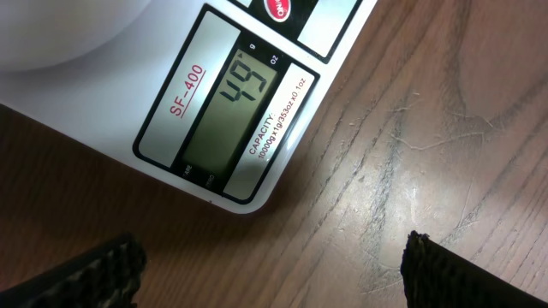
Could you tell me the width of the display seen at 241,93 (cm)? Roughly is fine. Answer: 2 cm
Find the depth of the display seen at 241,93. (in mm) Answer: 121 mm
